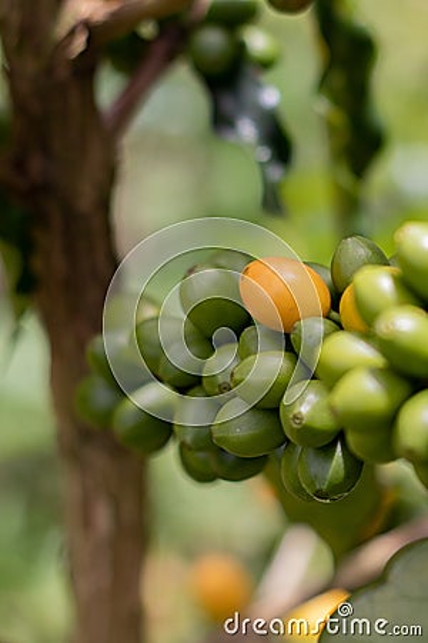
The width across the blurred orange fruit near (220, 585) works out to 13mm.
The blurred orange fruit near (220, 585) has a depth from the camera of 408mm.
